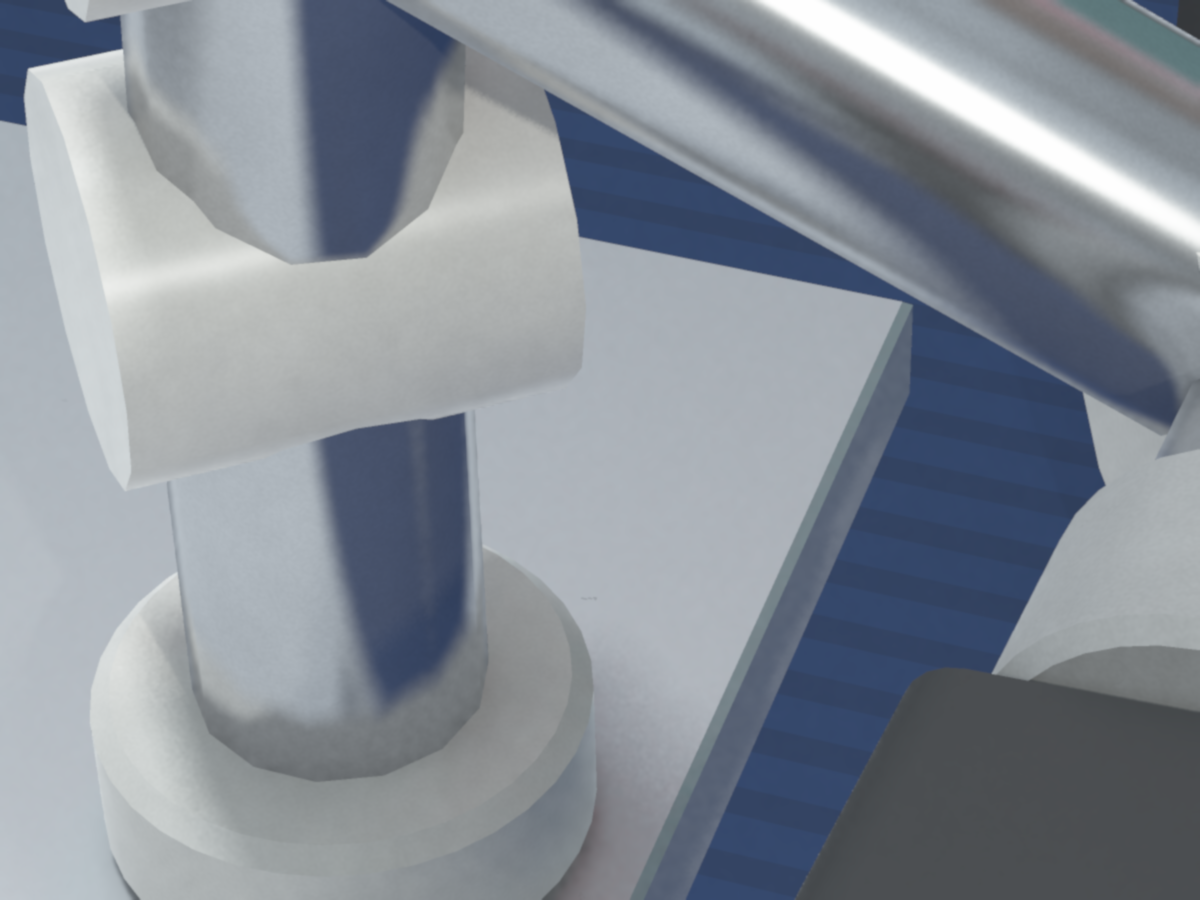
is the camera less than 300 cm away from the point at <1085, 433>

yes

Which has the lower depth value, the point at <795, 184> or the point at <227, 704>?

point at <795, 184>

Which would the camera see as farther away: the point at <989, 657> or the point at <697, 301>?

point at <989, 657>

